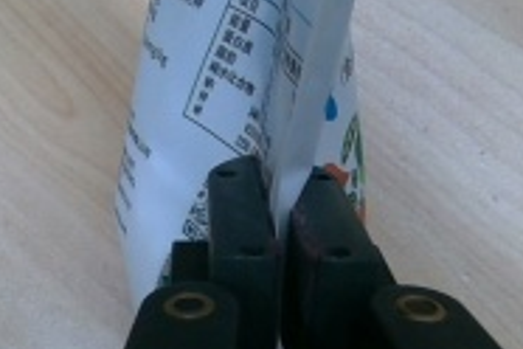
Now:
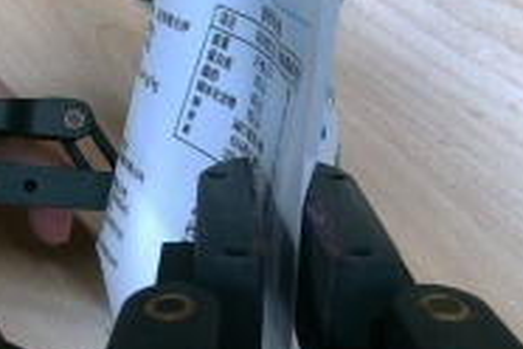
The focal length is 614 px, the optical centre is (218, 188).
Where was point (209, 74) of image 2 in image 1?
moved
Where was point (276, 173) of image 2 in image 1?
moved
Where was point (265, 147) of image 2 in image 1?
moved
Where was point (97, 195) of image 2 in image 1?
moved
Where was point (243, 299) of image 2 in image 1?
on the gripper
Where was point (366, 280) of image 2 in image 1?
on the gripper
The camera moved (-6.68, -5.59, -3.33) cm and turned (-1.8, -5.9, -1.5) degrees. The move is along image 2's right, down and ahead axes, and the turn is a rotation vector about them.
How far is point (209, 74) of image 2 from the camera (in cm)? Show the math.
In image 1: it moved, so can't triangulate
Depth ~ 11.1 cm
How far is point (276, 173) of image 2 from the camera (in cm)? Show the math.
In image 1: it moved, so can't triangulate
Depth ~ 9.9 cm
